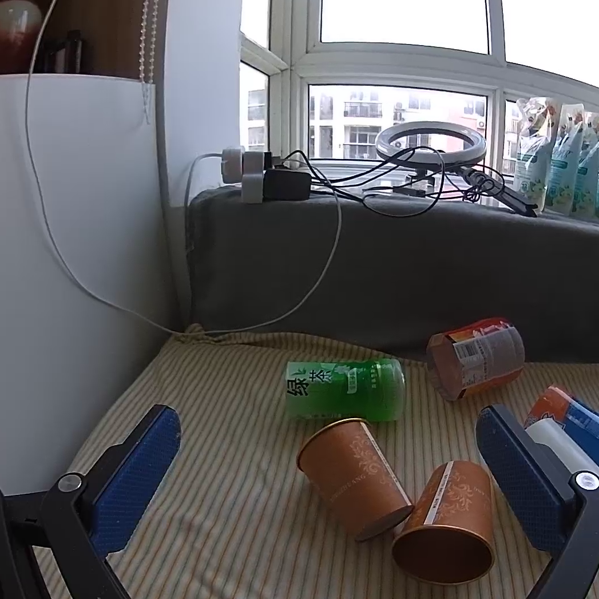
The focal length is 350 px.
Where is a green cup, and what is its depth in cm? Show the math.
Pixel: (369, 390)
Edges: (285, 390), (404, 390)
Size in pixels = 404 − 285 = 119 px
Real size ≈ 11.6 cm
Depth = focal length × real size / size in pixels = 350 × 11.6 / 119 = 34.1 cm
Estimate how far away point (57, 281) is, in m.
0.305
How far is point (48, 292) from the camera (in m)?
0.292
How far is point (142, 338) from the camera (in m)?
0.472
